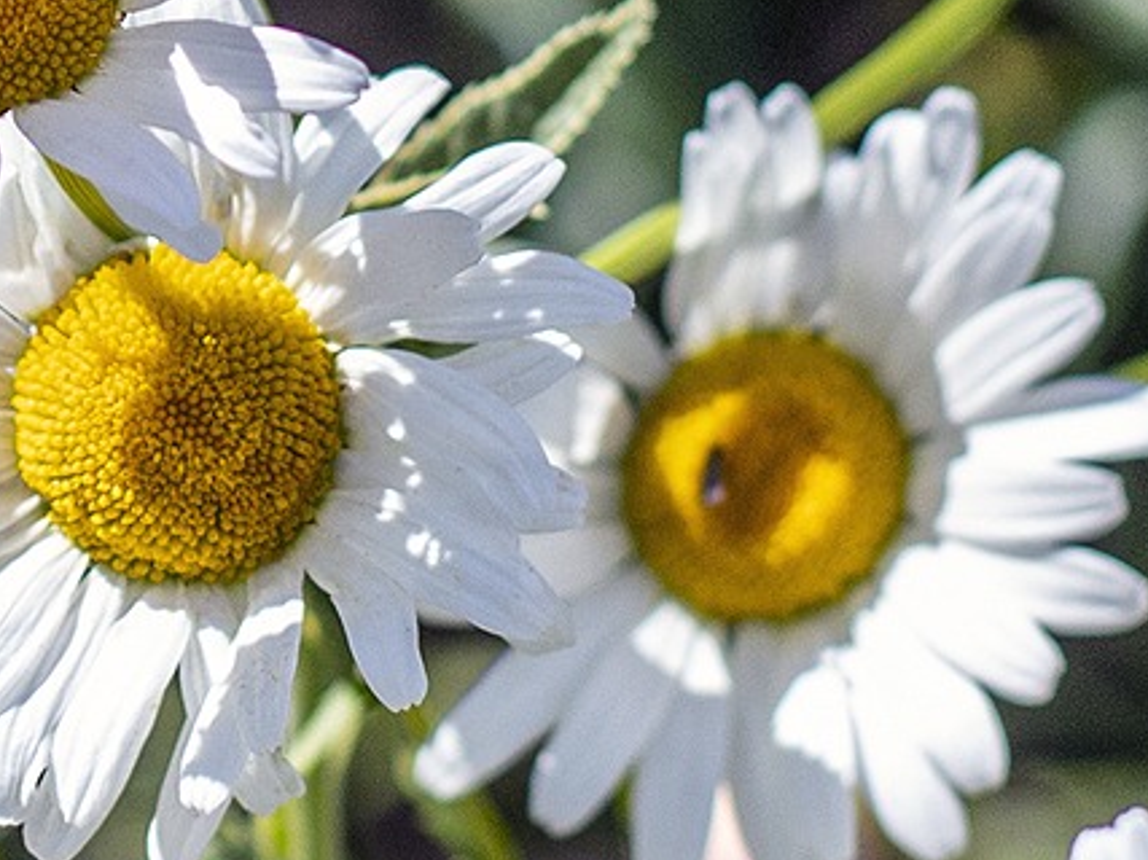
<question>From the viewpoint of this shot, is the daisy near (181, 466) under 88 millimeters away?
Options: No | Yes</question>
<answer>No</answer>
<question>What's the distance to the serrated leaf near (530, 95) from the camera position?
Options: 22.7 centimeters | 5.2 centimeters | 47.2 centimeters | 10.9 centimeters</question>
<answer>22.7 centimeters</answer>
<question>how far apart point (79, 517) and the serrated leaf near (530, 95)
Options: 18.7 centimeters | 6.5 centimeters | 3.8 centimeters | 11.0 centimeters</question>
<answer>3.8 centimeters</answer>
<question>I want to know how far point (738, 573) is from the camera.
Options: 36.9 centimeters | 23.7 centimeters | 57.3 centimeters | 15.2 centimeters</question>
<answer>23.7 centimeters</answer>
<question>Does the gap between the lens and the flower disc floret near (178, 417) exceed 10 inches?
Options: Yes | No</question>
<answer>No</answer>
